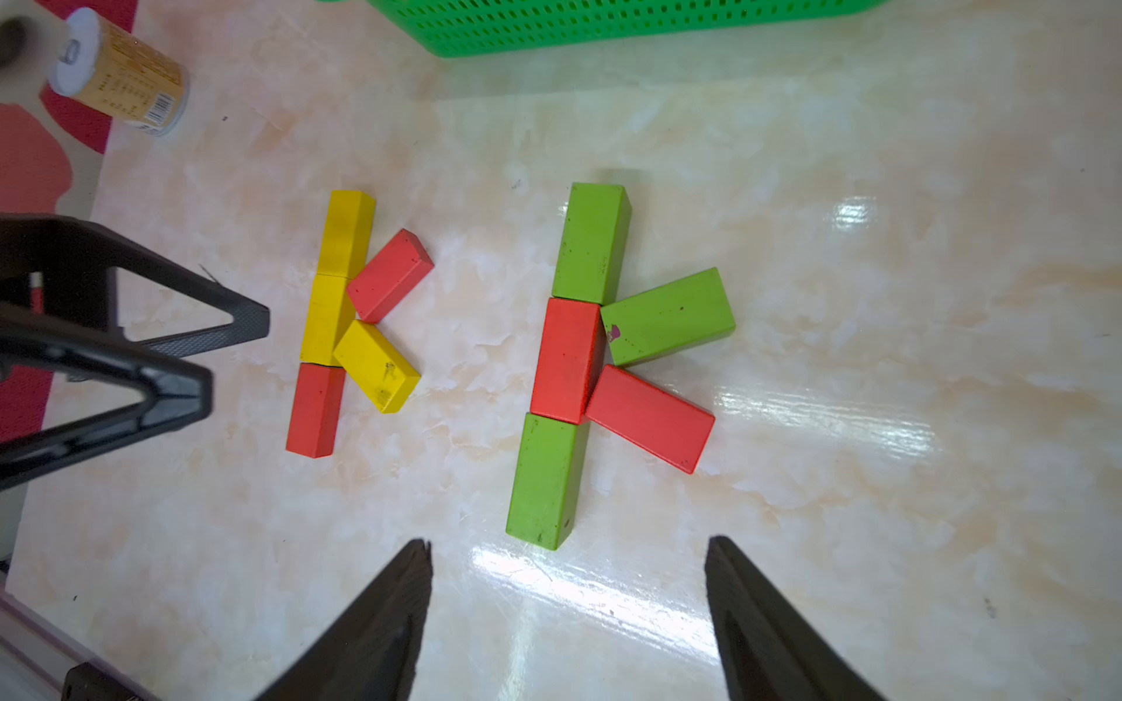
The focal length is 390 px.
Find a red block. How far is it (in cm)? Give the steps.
Position in the image: (650, 419)
Opposite edges: (594, 391), (704, 445)
Size in the image = sqrt((704 - 594)^2 + (445 - 391)^2) = 123 px
Physical size ≈ 5.7 cm
Distance = focal length * physical size / size in the image = 390 * 5.7 / 123 = 18.1 cm
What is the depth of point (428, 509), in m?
0.25
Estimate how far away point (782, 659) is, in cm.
6.5
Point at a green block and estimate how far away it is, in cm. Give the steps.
Position in the image: (667, 316)
Opposite edges: (609, 339), (728, 299)
Size in the image = sqrt((728 - 609)^2 + (339 - 299)^2) = 126 px
Physical size ≈ 5.9 cm
Distance = focal length * physical size / size in the image = 390 * 5.9 / 126 = 18.3 cm
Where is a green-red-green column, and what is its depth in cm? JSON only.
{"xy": [568, 357], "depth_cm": 20.4}
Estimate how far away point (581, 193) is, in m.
0.21
